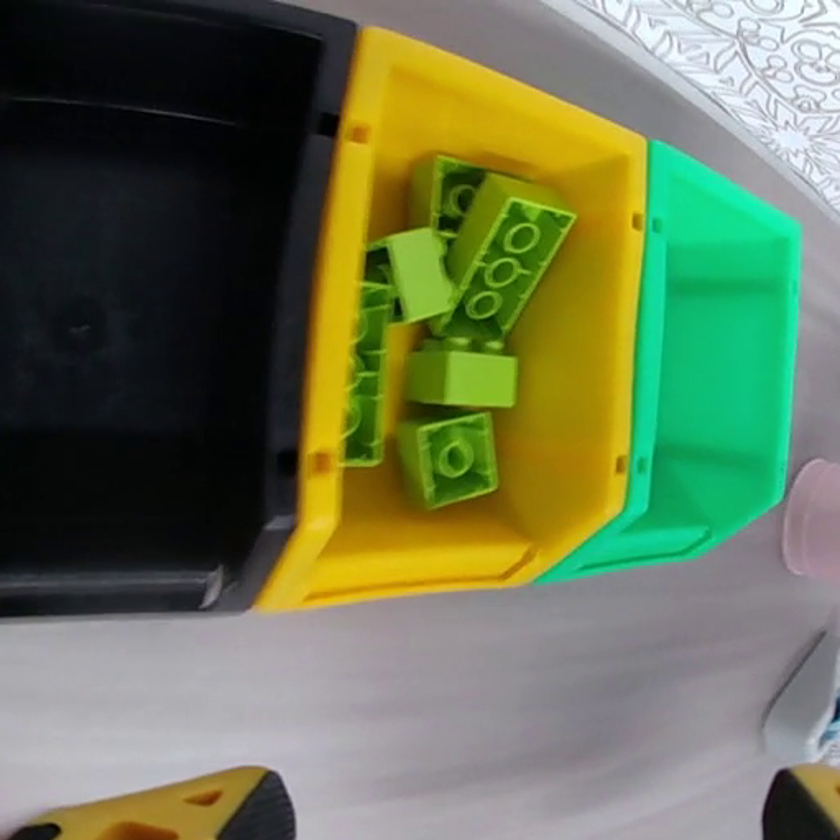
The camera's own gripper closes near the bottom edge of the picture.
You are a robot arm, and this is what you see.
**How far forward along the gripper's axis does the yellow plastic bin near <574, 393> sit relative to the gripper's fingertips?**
About 7.2 inches.

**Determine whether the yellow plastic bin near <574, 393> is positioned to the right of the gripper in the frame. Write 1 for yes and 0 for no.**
1

